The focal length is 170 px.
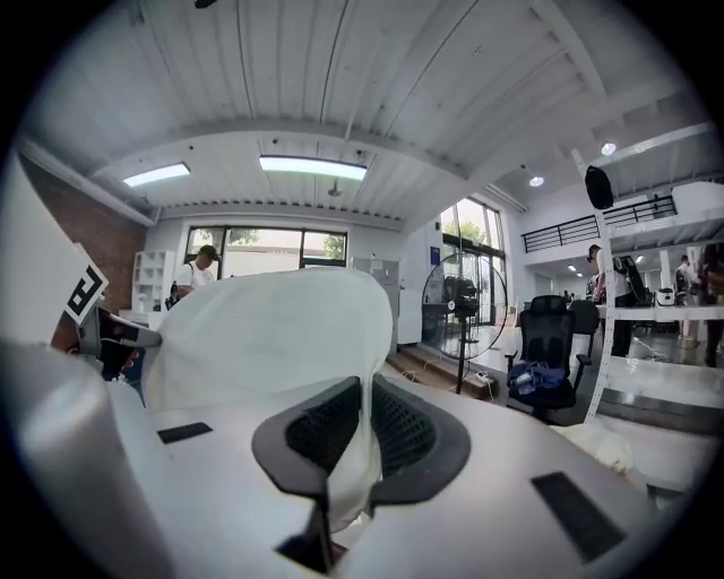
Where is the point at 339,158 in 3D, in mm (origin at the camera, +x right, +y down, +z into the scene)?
(-407, -1830, 2065)

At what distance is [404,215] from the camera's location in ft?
12.50

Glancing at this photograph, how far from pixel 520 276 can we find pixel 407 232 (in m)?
6.13

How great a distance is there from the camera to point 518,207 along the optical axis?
6.05 meters

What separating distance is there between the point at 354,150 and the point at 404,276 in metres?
2.95

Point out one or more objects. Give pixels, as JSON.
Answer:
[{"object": "cushion", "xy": [272, 334]}]

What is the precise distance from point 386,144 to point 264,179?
6.736 ft

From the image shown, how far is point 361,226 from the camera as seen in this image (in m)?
3.93

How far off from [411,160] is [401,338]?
10.479ft

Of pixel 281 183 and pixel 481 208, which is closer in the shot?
pixel 281 183

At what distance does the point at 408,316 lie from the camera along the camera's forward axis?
3.62 m

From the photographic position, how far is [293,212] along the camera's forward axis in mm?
3266

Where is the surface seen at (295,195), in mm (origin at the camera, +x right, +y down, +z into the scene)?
(-1390, -1786, 2892)

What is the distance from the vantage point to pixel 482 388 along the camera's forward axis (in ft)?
5.33

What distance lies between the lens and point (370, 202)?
3.32m

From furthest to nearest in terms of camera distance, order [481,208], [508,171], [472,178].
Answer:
[481,208], [472,178], [508,171]

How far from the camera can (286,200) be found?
3.06 metres

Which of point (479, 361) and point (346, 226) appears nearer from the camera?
point (479, 361)
